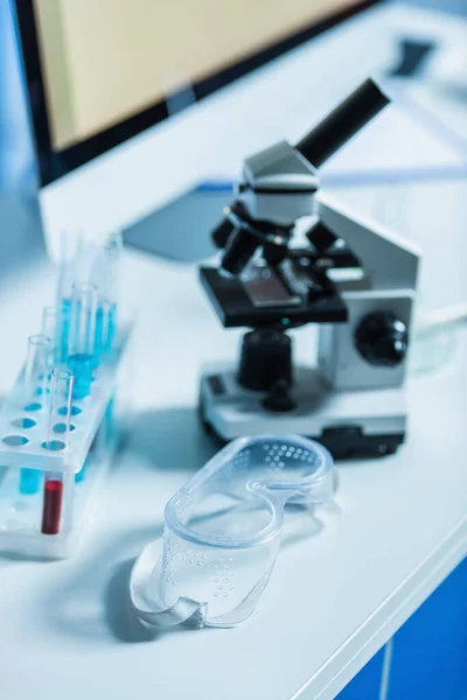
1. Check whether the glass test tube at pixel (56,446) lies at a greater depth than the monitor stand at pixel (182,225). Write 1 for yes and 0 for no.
0
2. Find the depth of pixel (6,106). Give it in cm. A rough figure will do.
148 centimeters
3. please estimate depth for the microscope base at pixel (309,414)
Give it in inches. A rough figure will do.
47 inches
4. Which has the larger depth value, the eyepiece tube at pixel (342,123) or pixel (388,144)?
Pixel (388,144)
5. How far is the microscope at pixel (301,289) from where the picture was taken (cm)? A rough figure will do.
120 centimeters
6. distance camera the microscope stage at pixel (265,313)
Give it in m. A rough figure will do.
1.15 meters
